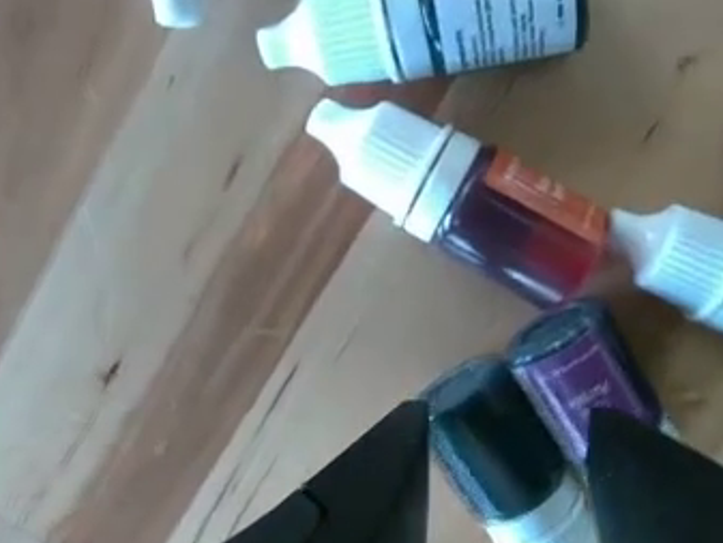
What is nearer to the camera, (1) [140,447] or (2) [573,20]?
(2) [573,20]

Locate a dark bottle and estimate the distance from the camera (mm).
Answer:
(496, 456), 111 mm

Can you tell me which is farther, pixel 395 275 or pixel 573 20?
pixel 395 275

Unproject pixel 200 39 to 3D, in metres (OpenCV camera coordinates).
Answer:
(-0.026, -0.038, 0.122)

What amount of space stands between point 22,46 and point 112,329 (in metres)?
0.050

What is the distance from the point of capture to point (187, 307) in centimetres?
13.1

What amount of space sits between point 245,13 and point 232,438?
0.075 metres

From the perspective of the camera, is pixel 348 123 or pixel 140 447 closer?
pixel 348 123

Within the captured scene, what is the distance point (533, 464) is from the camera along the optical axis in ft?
0.364

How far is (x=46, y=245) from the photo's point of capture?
0.132 metres

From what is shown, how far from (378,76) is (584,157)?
38 mm

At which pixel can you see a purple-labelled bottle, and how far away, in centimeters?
[578, 378], 10.6 centimeters

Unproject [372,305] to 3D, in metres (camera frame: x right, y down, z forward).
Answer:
(0.002, 0.006, 0.126)

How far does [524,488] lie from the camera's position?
0.111 meters

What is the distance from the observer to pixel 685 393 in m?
0.120

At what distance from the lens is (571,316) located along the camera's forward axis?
0.362ft

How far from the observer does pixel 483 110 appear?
117mm

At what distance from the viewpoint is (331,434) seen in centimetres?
13.1

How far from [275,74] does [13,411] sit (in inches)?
3.16
